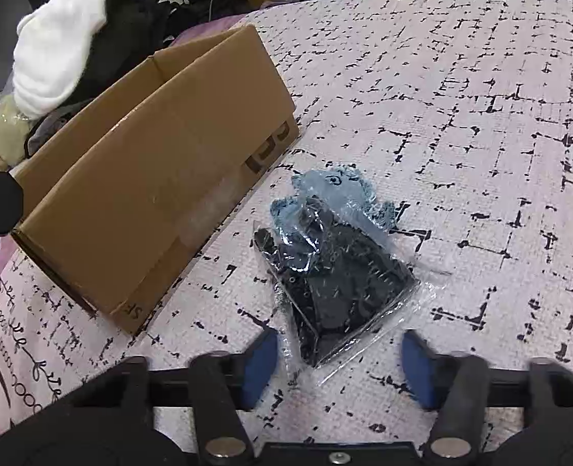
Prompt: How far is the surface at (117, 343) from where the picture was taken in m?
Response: The camera is separated from the surface at (117, 343) by 0.215 m.

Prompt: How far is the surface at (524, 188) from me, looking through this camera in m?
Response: The photo places the surface at (524, 188) at a depth of 0.181 m.

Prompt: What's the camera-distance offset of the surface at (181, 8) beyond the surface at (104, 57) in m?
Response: Subtracting the depth of the surface at (104, 57) from that of the surface at (181, 8) gives 0.126 m.

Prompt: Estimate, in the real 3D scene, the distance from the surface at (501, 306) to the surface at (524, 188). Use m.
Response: The real-world distance between the surface at (501, 306) and the surface at (524, 188) is approximately 0.077 m.

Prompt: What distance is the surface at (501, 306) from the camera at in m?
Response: The distance between the camera and the surface at (501, 306) comes out to 0.147 m.

